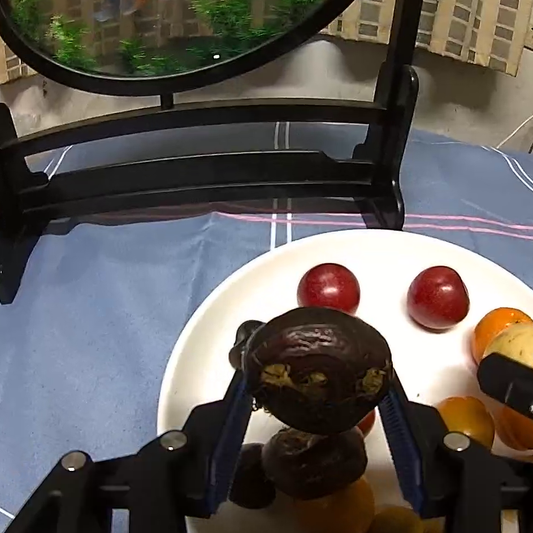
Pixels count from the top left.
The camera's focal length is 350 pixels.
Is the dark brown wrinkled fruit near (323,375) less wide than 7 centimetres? Yes
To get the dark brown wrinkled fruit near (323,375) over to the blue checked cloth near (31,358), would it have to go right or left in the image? left
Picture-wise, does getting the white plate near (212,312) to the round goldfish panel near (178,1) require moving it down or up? up
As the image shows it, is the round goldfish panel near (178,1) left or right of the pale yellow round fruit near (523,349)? left
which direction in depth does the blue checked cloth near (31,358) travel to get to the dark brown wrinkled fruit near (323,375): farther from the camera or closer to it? closer
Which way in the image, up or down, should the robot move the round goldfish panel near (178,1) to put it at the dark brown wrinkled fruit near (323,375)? down
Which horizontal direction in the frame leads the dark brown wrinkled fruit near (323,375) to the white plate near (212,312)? left
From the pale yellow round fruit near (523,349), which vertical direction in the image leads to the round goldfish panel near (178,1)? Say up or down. up
